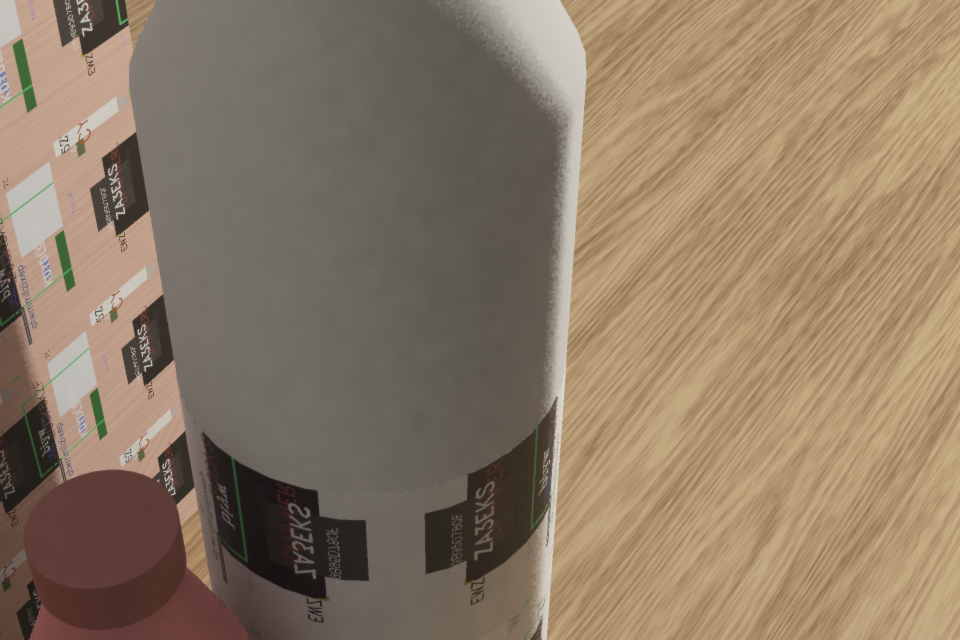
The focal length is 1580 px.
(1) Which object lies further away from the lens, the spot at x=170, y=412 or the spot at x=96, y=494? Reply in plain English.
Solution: Between the spot at x=170, y=412 and the spot at x=96, y=494, the one lying at greater depth is the spot at x=170, y=412.
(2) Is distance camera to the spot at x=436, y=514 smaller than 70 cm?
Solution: yes
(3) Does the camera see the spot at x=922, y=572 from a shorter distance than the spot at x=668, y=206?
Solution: yes
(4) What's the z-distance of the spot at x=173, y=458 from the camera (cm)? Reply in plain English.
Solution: The spot at x=173, y=458 is at a depth of 49.7 cm.
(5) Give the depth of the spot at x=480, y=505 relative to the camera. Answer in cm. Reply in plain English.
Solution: The depth of the spot at x=480, y=505 is 33.9 cm.
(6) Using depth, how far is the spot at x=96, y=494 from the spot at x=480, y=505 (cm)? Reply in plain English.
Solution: The Euclidean distance from the spot at x=96, y=494 to the spot at x=480, y=505 measures 8.1 cm.
